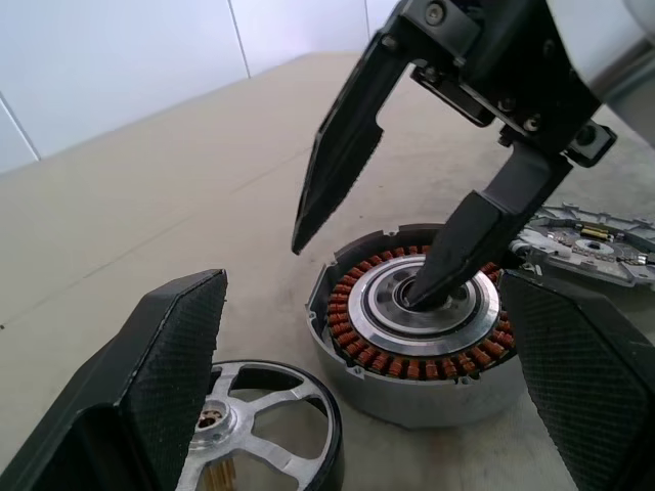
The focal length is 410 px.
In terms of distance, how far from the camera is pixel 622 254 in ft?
0.602

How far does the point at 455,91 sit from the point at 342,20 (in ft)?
2.758

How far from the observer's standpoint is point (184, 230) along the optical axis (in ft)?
0.970

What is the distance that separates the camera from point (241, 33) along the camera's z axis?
2.341 ft

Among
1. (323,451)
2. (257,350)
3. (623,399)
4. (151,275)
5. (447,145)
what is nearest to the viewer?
(623,399)

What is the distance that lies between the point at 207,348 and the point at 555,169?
114 millimetres

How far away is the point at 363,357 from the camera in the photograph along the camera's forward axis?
144 mm

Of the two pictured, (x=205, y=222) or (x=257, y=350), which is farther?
(x=205, y=222)

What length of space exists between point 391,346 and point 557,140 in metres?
0.084

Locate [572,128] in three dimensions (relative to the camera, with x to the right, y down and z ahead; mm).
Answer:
(69, -33, 112)

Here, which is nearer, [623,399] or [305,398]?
[623,399]

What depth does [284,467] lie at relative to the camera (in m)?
0.097

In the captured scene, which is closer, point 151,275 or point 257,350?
point 257,350

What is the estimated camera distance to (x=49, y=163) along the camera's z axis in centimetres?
52.1

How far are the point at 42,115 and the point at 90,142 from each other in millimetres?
69

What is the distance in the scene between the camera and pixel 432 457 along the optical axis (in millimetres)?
133

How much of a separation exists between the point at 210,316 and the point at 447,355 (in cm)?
8.4

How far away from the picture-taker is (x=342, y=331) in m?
0.158

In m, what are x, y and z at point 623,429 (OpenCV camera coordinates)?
(0.045, 0.027, 0.061)

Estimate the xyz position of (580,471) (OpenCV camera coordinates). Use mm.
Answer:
(45, 39, 70)

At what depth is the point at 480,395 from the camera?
13.1 centimetres

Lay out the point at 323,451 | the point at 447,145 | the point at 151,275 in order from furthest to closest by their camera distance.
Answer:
the point at 447,145
the point at 151,275
the point at 323,451
